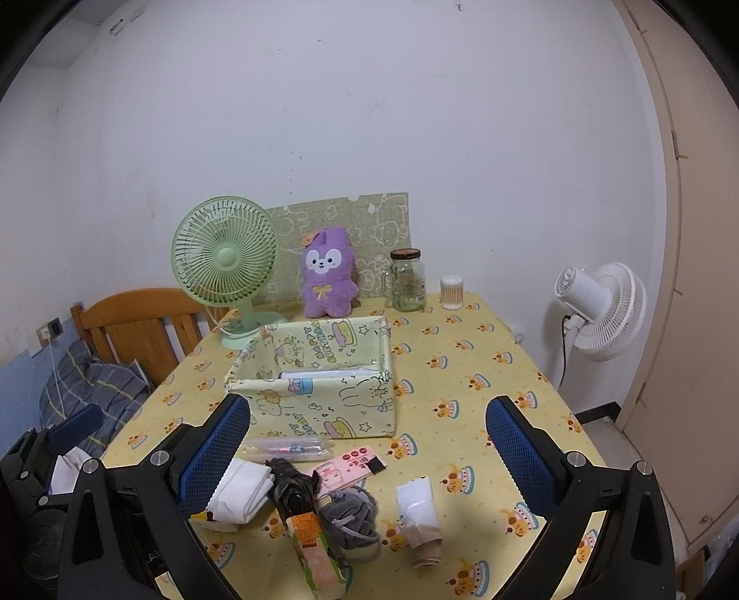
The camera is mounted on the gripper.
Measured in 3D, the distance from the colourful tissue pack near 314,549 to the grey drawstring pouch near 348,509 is five centimetres.
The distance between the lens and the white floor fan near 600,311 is fifty-six centimetres.
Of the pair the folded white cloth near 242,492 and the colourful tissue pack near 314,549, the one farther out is the folded white cloth.
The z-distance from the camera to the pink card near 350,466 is twenty-eight centimetres.
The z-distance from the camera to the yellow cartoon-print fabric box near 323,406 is thirty centimetres.
